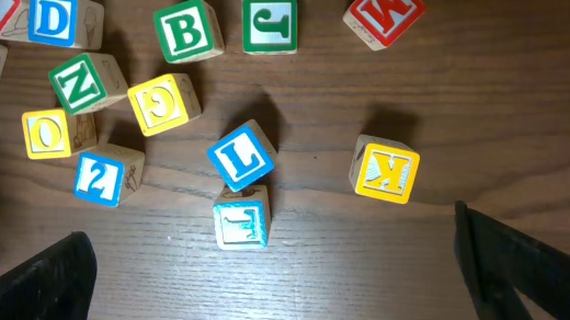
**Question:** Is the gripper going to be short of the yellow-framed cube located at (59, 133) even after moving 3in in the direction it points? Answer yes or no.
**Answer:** yes

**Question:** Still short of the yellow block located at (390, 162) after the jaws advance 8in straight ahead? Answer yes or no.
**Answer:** no

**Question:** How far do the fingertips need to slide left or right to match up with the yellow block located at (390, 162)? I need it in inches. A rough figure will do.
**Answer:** right: 3in

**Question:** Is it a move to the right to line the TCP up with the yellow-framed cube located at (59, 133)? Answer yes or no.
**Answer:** no

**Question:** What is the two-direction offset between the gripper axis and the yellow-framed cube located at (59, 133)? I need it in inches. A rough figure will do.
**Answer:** left: 5in, down: 1in

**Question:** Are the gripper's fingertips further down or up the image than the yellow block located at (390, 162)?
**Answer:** down

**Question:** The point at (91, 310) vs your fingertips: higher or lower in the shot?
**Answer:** lower

